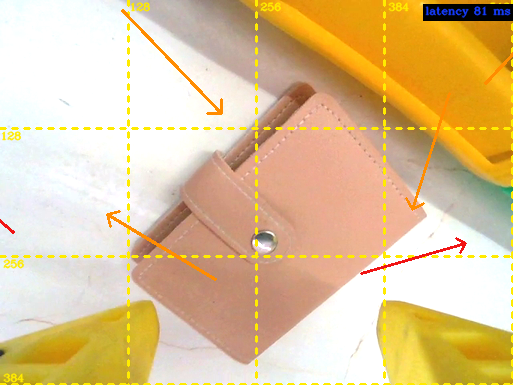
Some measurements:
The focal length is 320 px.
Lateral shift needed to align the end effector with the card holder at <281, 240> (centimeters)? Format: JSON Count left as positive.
{"left_cm": -0.8}
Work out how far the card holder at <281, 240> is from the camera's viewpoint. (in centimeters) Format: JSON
{"result_cm": 12.3}
